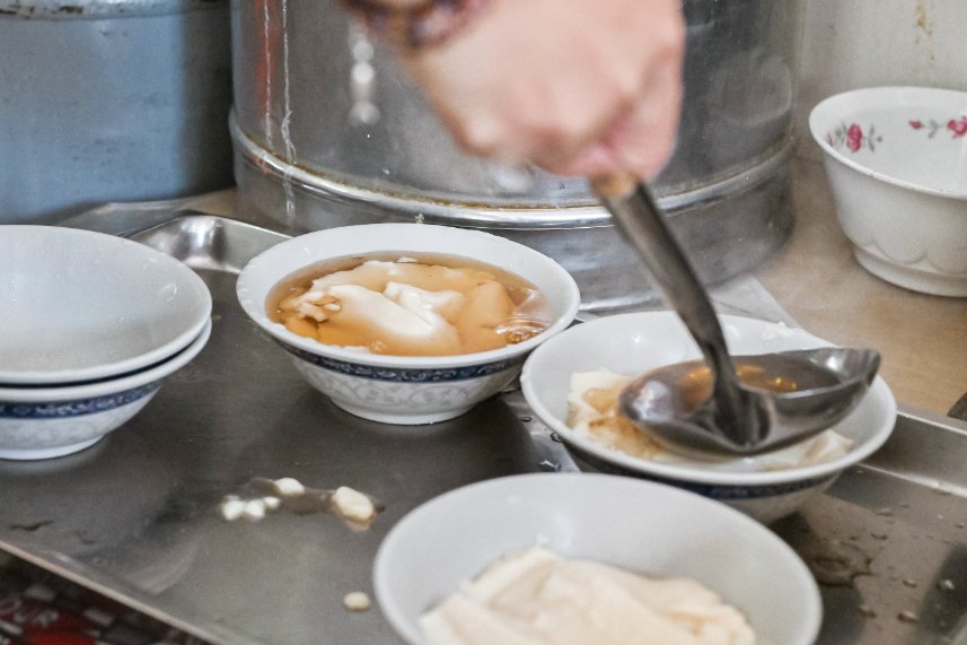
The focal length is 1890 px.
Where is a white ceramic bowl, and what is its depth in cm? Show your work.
Location: (679, 346)
Endpoints: (530, 359), (869, 454)
Span in pixels = sqrt((869 - 530)^2 + (454 - 359)^2) = 352 px
Physical span ≈ 13.4 cm
Distance = focal length * physical span / span in pixels = 1890 * 13.4 / 352 = 71.9 cm
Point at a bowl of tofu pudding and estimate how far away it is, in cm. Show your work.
Location: (406, 315)
Endpoints: (244, 308), (572, 319)
Span in pixels = sqrt((572 - 244)^2 + (319 - 308)^2) = 328 px
Physical span ≈ 13.7 cm
Distance = focal length * physical span / span in pixels = 1890 * 13.7 / 328 = 78.9 cm
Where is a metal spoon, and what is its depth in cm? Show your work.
Location: (729, 395)
Endpoints: (591, 183), (799, 441)
Span in pixels = sqrt((799 - 591)^2 + (441 - 183)^2) = 331 px
Physical span ≈ 11.8 cm
Distance = focal length * physical span / span in pixels = 1890 * 11.8 / 331 = 67.4 cm
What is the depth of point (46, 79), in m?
0.97
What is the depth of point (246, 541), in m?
0.70
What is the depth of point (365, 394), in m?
0.76
